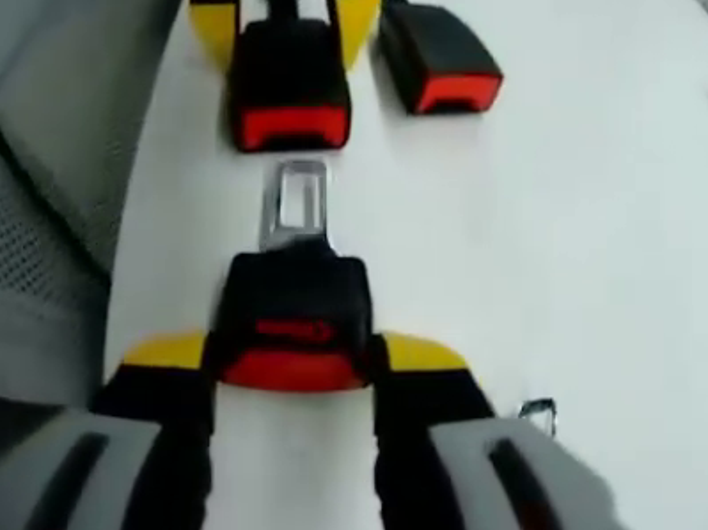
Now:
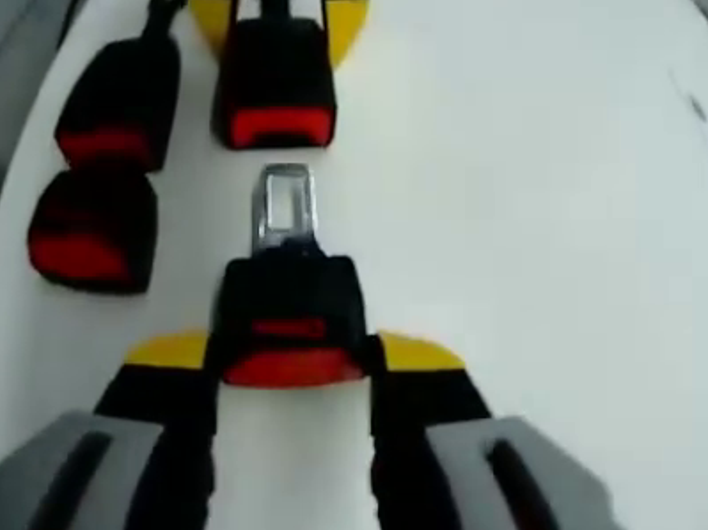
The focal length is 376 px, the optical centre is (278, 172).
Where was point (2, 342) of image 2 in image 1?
hidden
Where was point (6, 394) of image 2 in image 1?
hidden
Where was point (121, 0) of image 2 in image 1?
out of view
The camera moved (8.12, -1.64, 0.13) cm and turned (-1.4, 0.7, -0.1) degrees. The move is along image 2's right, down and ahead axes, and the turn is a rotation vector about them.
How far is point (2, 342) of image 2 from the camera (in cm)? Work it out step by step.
In image 1: hidden, so can't triangulate
Estimated depth ≈ 12.7 cm
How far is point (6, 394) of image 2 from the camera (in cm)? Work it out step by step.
In image 1: hidden, so can't triangulate
Estimated depth ≈ 11.5 cm
